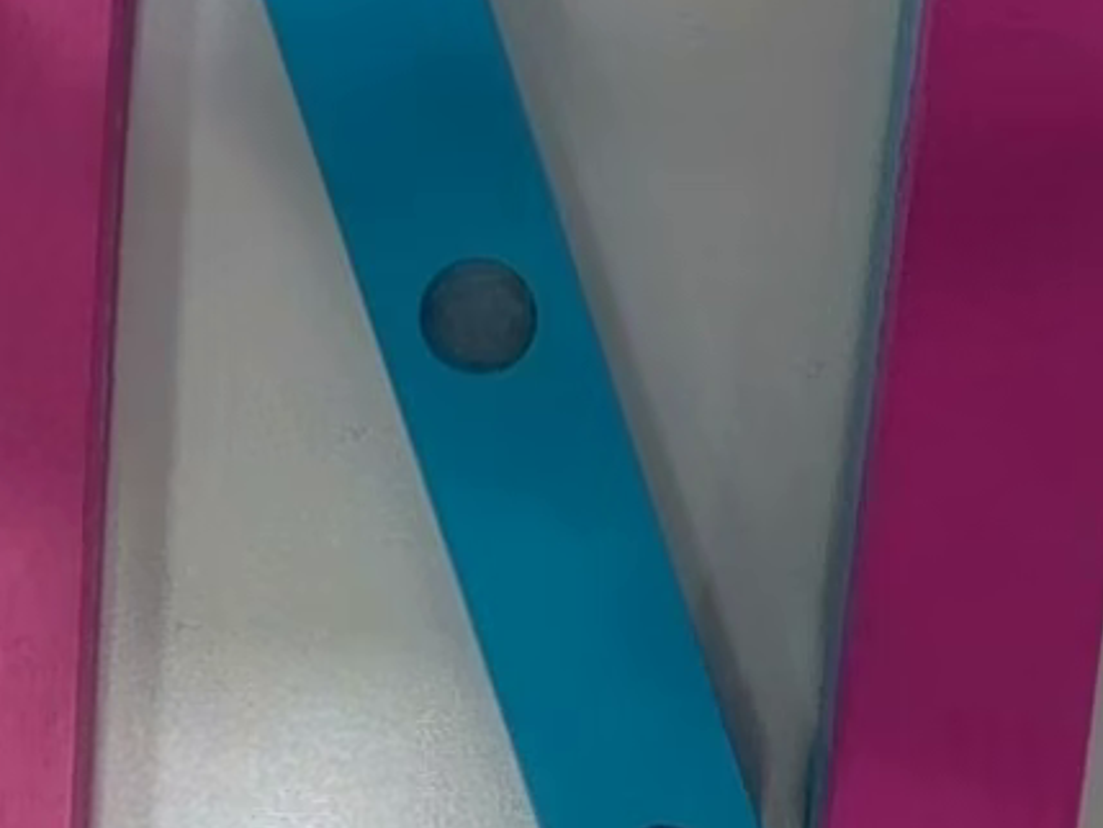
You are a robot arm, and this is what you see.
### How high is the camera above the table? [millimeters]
148 mm

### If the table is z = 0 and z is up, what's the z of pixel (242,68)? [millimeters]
0 mm

